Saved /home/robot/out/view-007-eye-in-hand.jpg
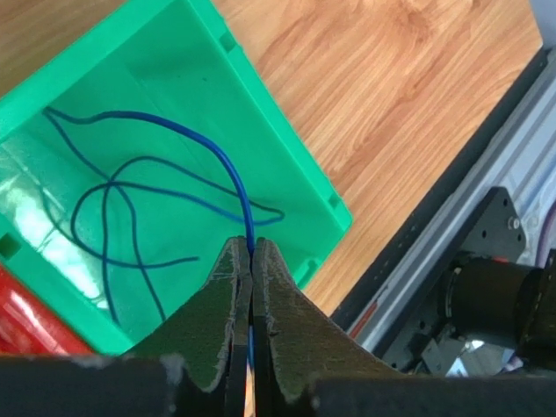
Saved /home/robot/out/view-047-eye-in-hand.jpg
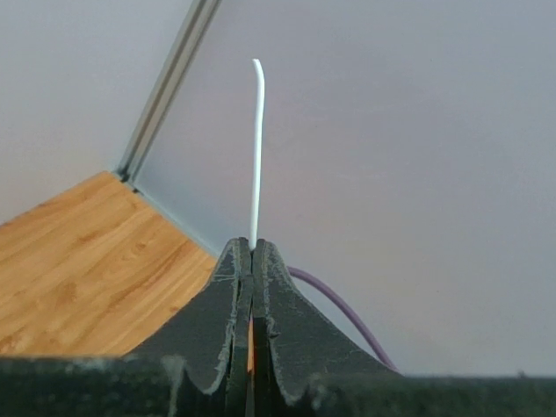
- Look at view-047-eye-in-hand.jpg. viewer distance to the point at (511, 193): 31.2 in
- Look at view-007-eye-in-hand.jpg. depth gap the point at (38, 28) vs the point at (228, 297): 5.8 in
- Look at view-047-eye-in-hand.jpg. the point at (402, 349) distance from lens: 38.2 in
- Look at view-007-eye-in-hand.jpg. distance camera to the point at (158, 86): 10.7 in
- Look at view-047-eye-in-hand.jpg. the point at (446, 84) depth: 30.2 in
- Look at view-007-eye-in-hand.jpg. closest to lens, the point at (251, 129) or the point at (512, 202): The point at (251, 129)
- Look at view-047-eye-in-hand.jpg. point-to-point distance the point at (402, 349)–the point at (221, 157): 17.4 in
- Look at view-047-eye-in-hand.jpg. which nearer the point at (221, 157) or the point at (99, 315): The point at (99, 315)
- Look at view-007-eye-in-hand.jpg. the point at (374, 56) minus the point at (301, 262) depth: 3.5 in
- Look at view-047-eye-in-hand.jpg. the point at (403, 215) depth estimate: 34.3 in
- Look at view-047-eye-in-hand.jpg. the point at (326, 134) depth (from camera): 34.1 in
